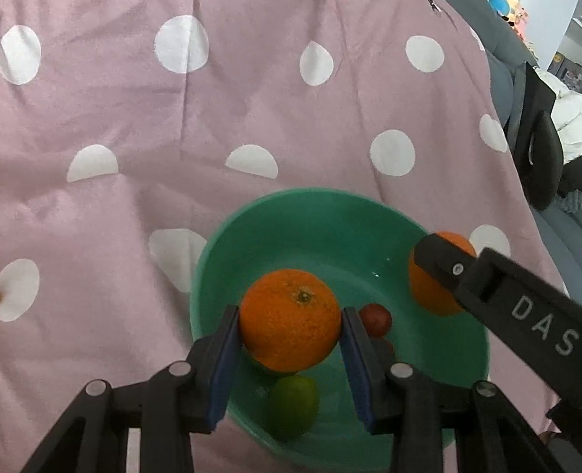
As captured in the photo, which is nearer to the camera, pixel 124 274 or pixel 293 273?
pixel 293 273

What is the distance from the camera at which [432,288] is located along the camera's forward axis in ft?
0.43

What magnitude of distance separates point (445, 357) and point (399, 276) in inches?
3.43

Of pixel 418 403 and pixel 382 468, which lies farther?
pixel 382 468

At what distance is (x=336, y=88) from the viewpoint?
15.22 inches

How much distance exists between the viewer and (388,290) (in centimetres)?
26.0

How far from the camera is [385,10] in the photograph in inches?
13.10

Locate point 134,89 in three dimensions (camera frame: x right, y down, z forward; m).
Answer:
(-0.177, -0.166, 0.264)

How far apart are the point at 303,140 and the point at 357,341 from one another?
1.120 ft

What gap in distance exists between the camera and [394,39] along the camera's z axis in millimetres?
354

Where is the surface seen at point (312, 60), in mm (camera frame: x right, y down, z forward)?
(30, -255, 365)

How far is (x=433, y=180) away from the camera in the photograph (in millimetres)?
366

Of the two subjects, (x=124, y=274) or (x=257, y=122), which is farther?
(x=257, y=122)

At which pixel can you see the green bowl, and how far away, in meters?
[294, 216], 0.234 meters

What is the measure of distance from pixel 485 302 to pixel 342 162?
347mm

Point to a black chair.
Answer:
(545, 138)

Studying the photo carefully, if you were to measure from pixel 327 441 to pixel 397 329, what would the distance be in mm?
122

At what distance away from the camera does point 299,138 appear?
0.39m

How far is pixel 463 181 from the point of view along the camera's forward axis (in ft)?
1.18
